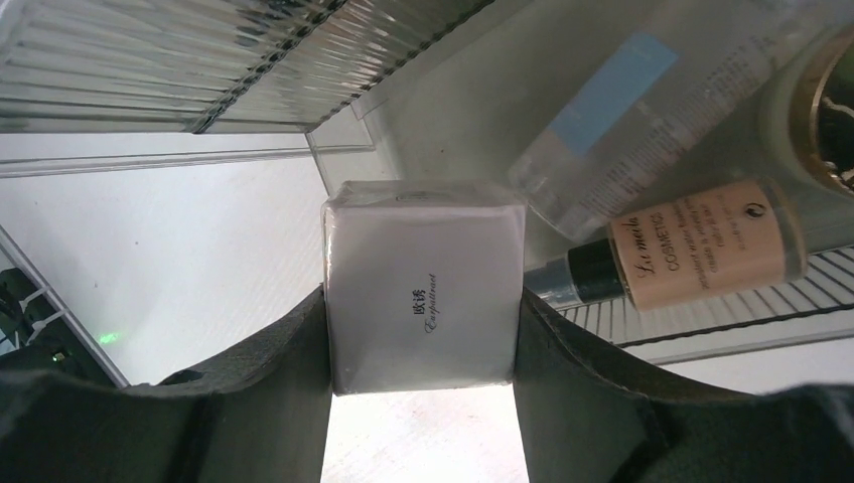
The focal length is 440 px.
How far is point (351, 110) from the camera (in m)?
0.22
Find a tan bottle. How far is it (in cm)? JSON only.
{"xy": [707, 246], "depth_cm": 13.7}
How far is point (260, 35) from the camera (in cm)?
9.5
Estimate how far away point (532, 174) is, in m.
0.16
